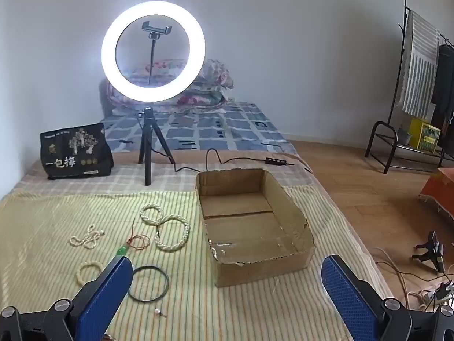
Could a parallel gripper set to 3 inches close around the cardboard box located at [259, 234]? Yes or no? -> no
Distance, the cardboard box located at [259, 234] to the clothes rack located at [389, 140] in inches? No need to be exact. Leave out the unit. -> 73
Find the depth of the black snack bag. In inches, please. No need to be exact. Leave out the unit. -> 21
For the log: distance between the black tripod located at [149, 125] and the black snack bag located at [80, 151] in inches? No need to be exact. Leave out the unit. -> 9
